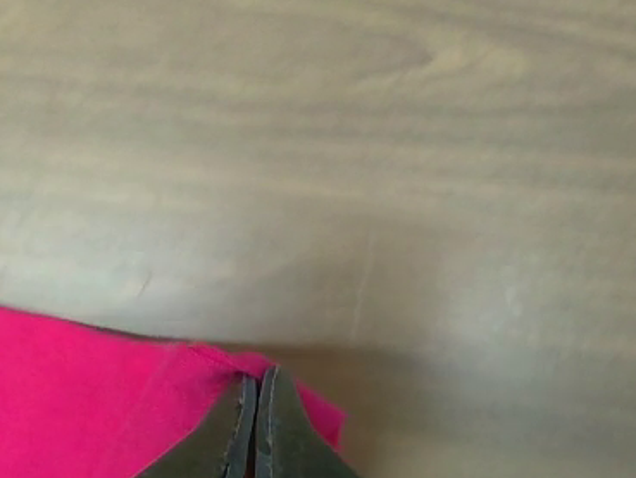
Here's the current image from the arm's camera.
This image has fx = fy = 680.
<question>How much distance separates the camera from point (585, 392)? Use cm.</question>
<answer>20.7 cm</answer>
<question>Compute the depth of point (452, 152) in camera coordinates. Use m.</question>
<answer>0.219 m</answer>
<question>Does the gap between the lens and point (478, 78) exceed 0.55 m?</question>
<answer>No</answer>
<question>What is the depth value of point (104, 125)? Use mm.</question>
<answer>233 mm</answer>
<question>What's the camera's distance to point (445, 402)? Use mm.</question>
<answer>211 mm</answer>
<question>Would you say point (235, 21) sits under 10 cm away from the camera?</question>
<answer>No</answer>
